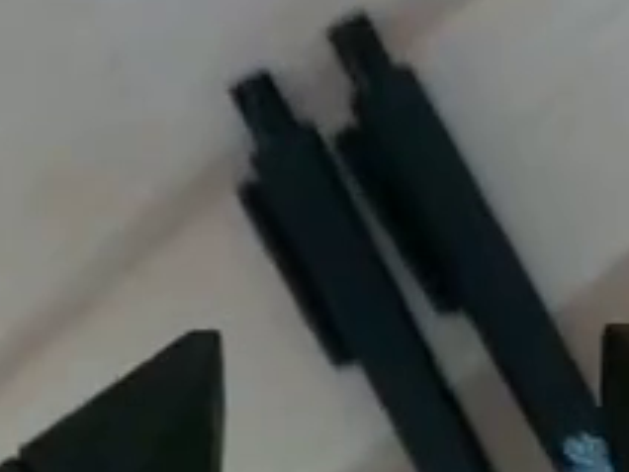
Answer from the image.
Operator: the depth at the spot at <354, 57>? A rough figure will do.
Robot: 13 centimeters
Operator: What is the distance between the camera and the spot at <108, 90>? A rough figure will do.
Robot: 13 centimeters
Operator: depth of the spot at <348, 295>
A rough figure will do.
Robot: 13 centimeters
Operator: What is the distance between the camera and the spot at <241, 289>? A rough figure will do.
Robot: 14 centimeters
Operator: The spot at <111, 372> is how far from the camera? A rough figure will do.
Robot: 14 centimeters
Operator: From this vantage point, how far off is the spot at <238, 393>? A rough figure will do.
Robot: 14 centimeters
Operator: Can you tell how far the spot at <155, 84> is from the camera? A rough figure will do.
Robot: 13 centimeters
